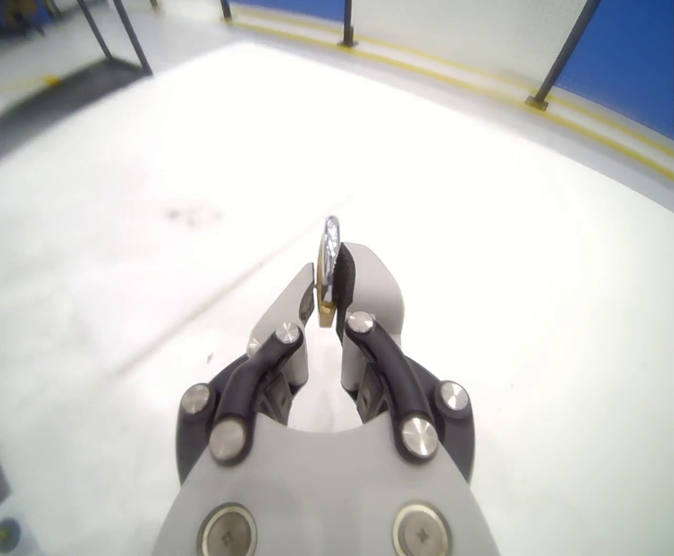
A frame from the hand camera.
**Question:** What depth does the camera see the spot at x=508, y=17 at? Round it.
**Answer:** roughly 1.31 metres

**Question:** Tell me how far it is between the spot at x=190, y=189 and the spot at x=94, y=286. Round it.
**Answer:** roughly 0.14 metres

**Question:** Which lies at a shorter distance from the camera: the spot at x=71, y=227 or the spot at x=473, y=378?
**Answer:** the spot at x=473, y=378

**Question:** The spot at x=94, y=286 is less than 0.14 metres from camera, true? (yes/no)
**Answer:** no

**Question:** Distance from the spot at x=207, y=177 to the spot at x=508, y=17? Round it.
**Answer:** roughly 2.03 metres

**Question:** In this picture, how far from the camera is the spot at x=190, y=189? Round it.
**Answer:** roughly 0.28 metres

**Question:** Is distance camera to the spot at x=530, y=164 smaller than 0.42 metres? (yes/no)
**Answer:** yes

**Question:** What is the distance between the camera and the spot at x=207, y=177? Round it.
**Answer:** roughly 0.29 metres

